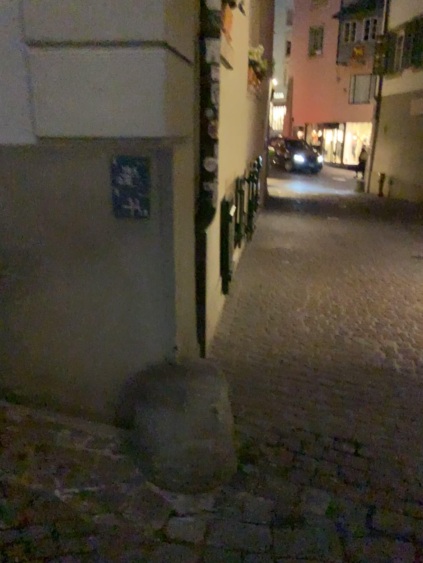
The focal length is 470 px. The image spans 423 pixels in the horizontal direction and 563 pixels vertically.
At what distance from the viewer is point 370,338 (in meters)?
3.53

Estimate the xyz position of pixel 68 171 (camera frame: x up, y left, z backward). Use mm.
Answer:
(398, 544, -1793)

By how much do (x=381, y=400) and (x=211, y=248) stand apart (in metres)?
1.65

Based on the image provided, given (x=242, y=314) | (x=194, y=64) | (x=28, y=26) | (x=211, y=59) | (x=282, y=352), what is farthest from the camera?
(x=242, y=314)

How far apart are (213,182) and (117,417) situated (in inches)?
53.7

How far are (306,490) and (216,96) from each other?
6.73ft

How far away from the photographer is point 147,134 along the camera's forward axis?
1.75m

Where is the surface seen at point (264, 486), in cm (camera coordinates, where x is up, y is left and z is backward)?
(-87, -22, -193)

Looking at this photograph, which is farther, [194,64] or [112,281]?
[194,64]

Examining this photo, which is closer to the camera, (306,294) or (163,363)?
(163,363)

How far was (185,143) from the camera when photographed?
217 centimetres

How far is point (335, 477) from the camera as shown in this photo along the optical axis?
1.99 m

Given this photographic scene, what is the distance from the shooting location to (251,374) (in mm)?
2904

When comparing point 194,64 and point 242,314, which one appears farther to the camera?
point 242,314

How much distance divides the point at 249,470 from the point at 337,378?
1089mm

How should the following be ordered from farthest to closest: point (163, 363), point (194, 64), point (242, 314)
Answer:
point (242, 314) > point (194, 64) > point (163, 363)

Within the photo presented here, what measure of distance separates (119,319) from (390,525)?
4.31ft

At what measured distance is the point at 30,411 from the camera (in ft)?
6.95

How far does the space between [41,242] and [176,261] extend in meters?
0.59

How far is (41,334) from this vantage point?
204 cm

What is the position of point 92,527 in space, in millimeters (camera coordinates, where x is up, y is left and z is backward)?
(-879, 410, -1628)

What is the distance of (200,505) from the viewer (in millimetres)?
1798

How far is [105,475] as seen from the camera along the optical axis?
6.07ft
